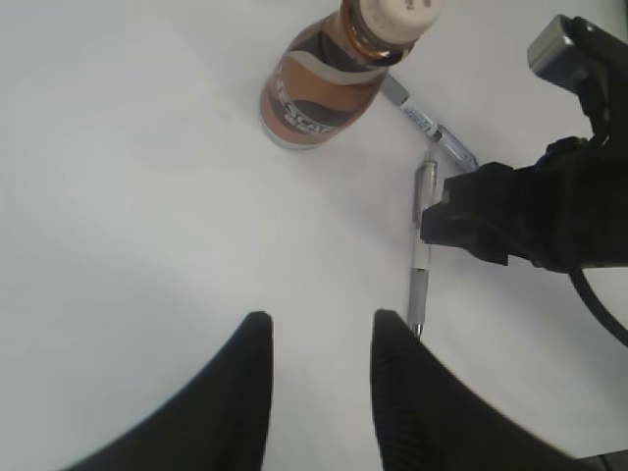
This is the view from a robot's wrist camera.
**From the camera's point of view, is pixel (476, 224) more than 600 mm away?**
No

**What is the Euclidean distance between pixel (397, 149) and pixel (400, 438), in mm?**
Roughly 304 mm

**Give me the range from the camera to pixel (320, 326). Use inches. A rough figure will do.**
Roughly 13 in

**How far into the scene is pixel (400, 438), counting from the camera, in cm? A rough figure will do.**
Roughly 9 cm

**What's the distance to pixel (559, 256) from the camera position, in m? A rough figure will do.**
Roughly 0.23 m

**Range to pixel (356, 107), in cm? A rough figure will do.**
Roughly 26 cm

